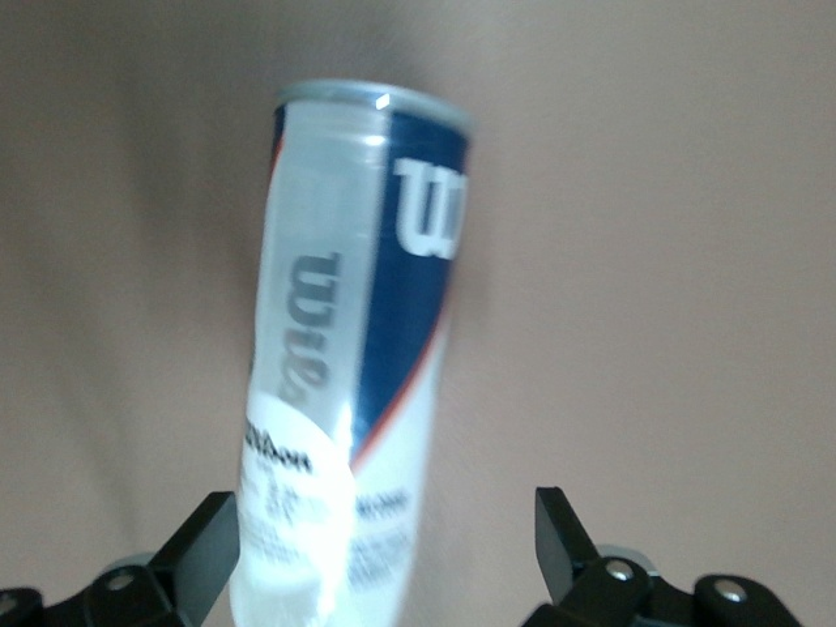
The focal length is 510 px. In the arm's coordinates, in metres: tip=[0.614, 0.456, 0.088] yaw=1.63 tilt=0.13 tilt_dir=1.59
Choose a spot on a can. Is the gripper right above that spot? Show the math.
Can: at (354, 379)
Going straight down, the gripper lands at: (387, 497)
Offset right in the image ≈ -0.010 m
Offset up in the image ≈ 0.041 m
Image right, in the arm's axes = (cos(yaw), sin(yaw)) = (cos(1.63), sin(1.63)) = (-0.059, 0.998)
Image up, in the arm's axes = (-sin(yaw), cos(yaw)) = (-0.998, -0.059)
Move = offset right × image right + offset up × image up = -0.010 × (-0.059, 0.998) + 0.041 × (-0.998, -0.059) = (-0.040, -0.012) m
Target = tip + move = (0.614, 0.456) + (-0.040, -0.012) = (0.574, 0.444) m
Length of the move = √((-0.040)² + (-0.012)²) = 0.042 m
Lined up (within 0.02 m)? 0.042 ≥ 0.02, so no
